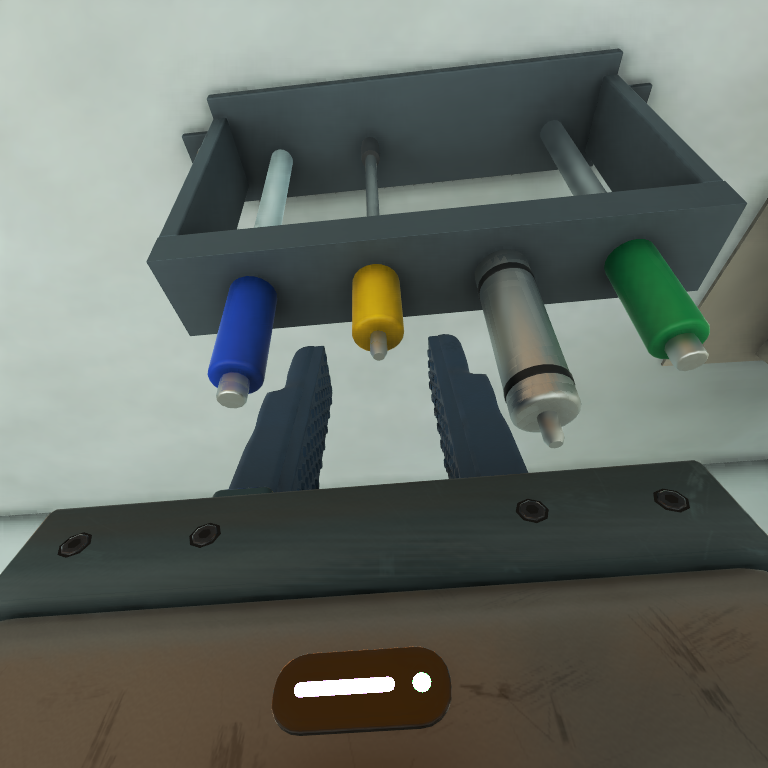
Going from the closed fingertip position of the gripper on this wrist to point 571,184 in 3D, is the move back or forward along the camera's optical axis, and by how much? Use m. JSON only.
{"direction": "forward", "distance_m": 0.053}

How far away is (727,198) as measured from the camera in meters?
0.166

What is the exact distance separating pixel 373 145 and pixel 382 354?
15.1 cm

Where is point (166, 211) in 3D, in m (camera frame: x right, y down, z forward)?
(-0.143, -0.113, 0.302)

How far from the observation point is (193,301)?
18.9 cm

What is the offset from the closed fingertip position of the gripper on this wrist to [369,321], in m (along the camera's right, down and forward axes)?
(-0.003, -0.015, -0.003)

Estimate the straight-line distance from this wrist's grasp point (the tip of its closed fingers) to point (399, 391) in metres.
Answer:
0.299

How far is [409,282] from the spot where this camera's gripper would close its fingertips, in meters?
0.042

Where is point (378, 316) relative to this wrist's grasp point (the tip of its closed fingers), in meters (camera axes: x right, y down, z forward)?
(0.000, -0.017, -0.004)

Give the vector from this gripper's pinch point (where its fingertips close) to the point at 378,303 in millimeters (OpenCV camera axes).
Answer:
(0, -22, -1)

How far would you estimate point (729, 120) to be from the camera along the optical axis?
0.888 feet

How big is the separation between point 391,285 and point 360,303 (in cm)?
1.5

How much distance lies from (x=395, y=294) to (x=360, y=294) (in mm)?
13

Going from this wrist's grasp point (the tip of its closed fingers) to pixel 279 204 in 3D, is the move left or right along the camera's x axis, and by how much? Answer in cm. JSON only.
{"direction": "left", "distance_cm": 4.9}

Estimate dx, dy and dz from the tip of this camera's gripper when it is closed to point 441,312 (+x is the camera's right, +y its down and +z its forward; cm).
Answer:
(2.7, -2.4, 3.5)

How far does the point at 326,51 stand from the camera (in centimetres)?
23.7

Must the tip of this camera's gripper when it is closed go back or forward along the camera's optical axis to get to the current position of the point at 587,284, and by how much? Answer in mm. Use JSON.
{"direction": "forward", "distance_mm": 26}

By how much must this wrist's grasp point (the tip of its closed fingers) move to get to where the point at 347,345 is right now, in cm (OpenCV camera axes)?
(-3.0, -2.7, 24.3)

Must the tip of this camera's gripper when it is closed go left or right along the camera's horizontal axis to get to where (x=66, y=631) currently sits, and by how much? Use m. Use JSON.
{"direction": "left", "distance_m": 0.039}

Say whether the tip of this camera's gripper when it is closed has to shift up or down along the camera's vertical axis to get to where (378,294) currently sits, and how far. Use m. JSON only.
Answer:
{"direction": "up", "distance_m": 0.026}
